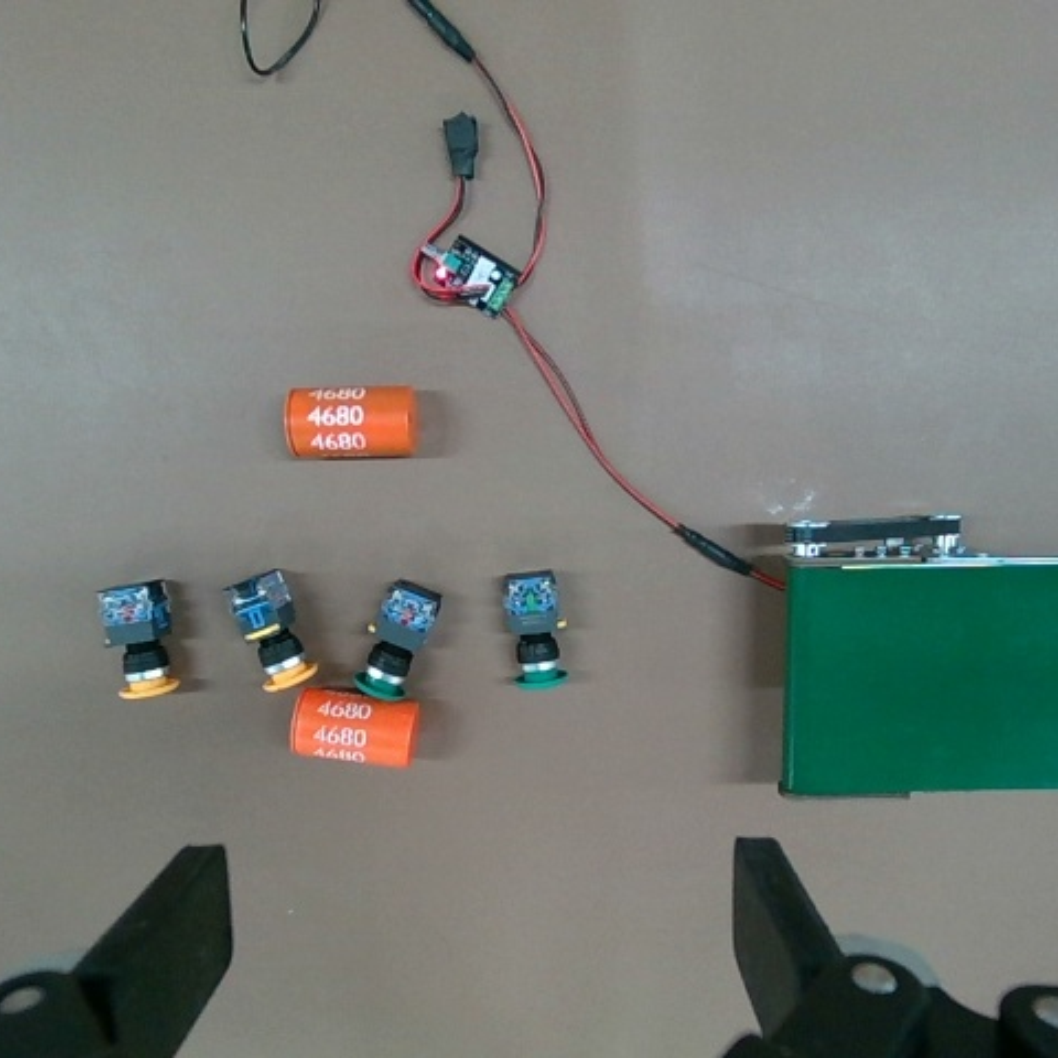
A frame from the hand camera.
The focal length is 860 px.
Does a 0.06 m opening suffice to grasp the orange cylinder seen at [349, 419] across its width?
yes
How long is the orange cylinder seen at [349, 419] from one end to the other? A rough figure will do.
8 cm
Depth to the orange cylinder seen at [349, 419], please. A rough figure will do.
54 cm
